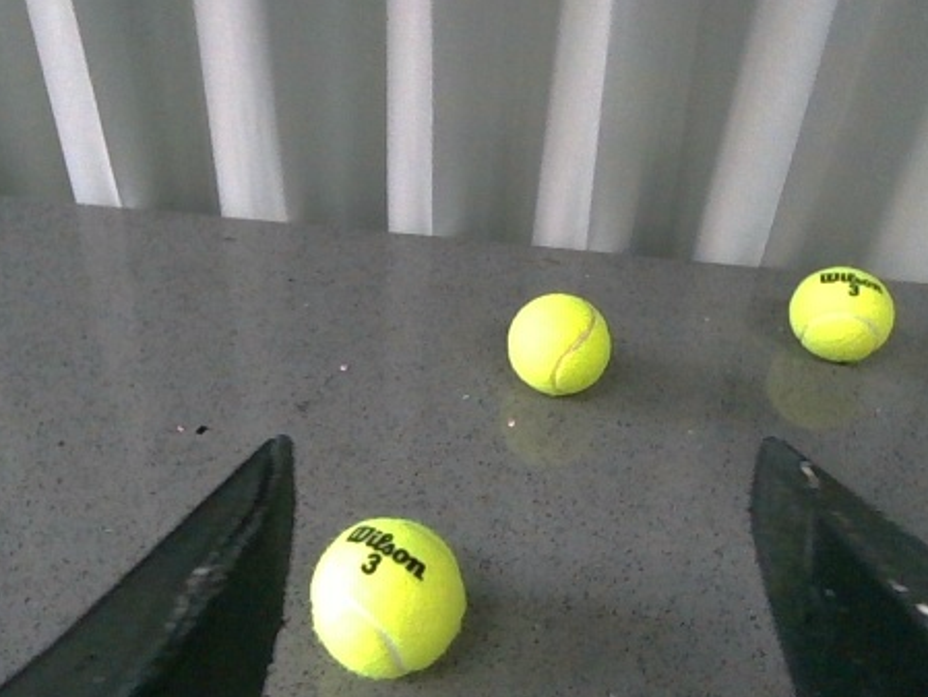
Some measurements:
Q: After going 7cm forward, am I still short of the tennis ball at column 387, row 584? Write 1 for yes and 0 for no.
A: 1
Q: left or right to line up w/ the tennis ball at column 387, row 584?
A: left
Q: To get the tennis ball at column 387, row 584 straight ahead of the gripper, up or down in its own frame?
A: down
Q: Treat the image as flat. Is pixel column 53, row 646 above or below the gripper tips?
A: below
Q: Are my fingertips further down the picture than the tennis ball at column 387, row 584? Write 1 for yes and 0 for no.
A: 0
